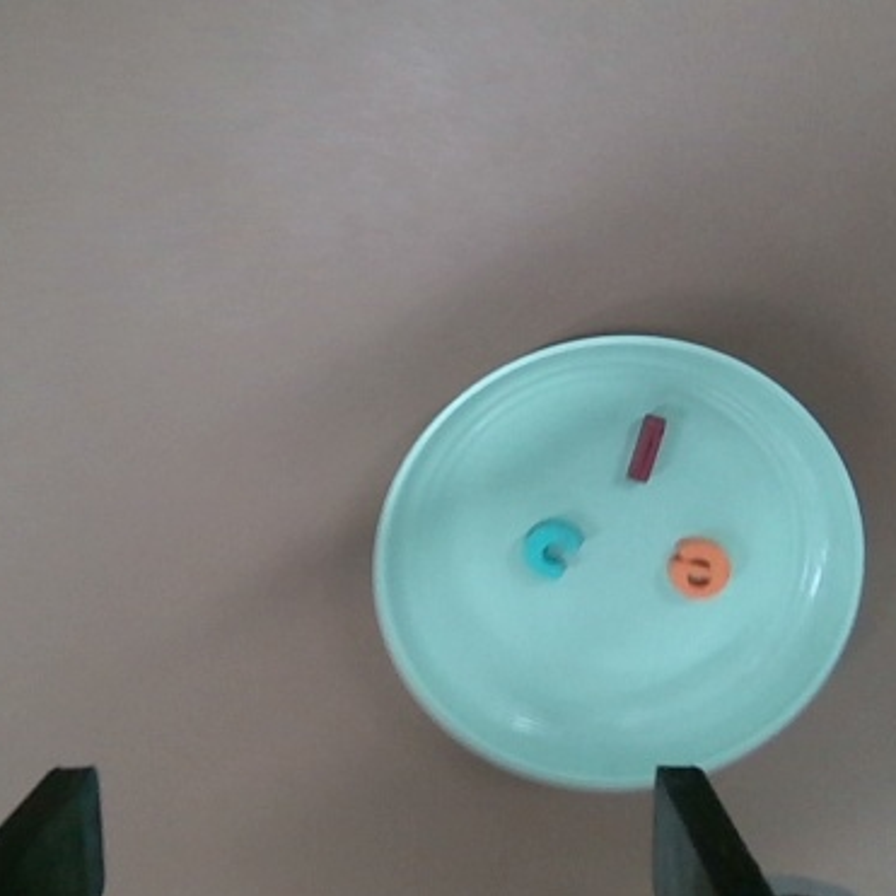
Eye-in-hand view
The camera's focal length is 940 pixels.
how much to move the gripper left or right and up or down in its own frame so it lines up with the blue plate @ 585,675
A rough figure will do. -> Right: 7 cm; down: 7 cm.
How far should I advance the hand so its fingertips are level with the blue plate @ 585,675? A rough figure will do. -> 24 cm.
